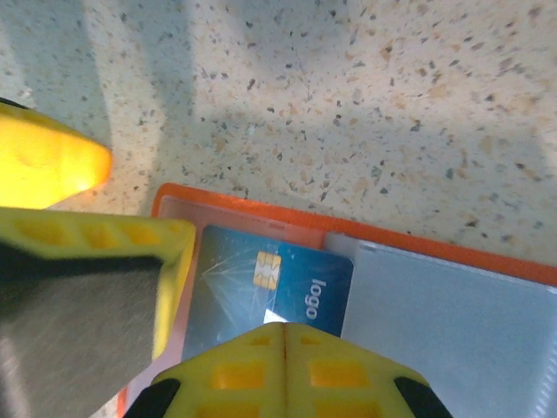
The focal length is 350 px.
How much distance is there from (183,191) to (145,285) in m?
0.061

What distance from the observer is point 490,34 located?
0.096 m

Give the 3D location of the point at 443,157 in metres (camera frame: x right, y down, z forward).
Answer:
(0.048, -0.015, 0.101)

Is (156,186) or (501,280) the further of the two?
(156,186)

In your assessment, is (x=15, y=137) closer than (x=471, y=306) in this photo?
No

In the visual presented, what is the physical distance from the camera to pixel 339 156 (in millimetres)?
113

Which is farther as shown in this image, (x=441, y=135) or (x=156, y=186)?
(x=156, y=186)

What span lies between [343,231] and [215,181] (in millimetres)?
52

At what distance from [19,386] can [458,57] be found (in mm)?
132

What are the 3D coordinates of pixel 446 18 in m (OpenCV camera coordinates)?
(0.049, -0.056, 0.100)

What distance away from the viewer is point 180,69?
0.453 ft

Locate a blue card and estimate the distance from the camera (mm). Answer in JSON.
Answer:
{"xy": [297, 279], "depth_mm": 113}

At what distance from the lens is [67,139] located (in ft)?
0.448

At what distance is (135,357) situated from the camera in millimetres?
89

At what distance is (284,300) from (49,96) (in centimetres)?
15.3

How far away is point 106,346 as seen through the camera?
7.9 cm

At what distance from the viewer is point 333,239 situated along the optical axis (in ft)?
0.365

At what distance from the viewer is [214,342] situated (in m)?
0.124
